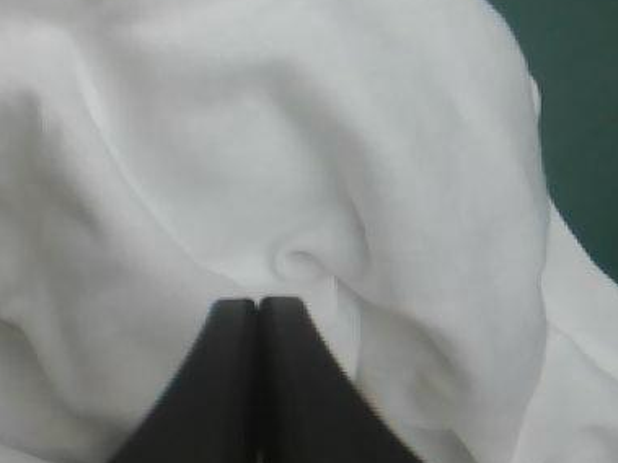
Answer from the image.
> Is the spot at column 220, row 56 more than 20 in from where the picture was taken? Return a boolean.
false
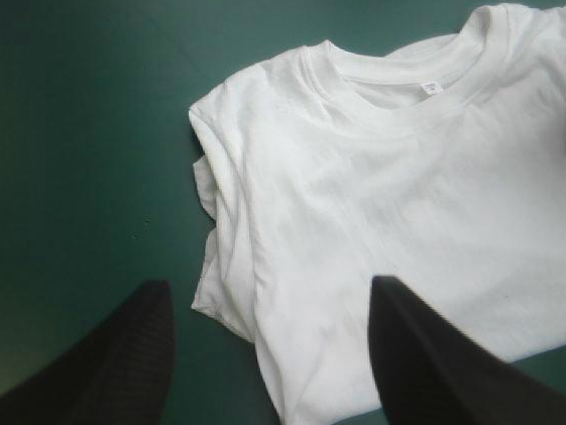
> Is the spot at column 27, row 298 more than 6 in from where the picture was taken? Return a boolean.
true
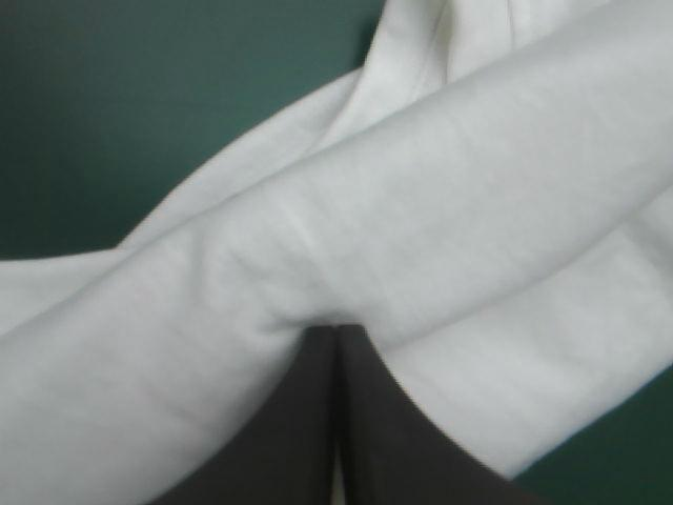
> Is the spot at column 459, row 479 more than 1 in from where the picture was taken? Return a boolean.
true
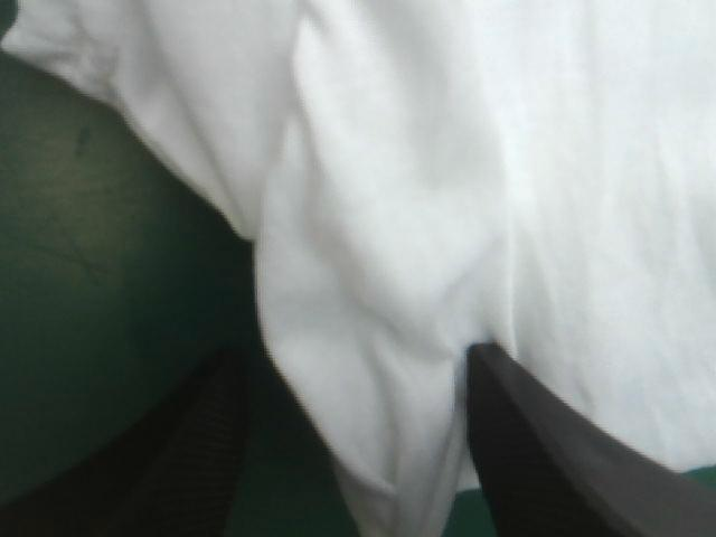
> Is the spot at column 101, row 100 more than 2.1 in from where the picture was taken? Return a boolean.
true
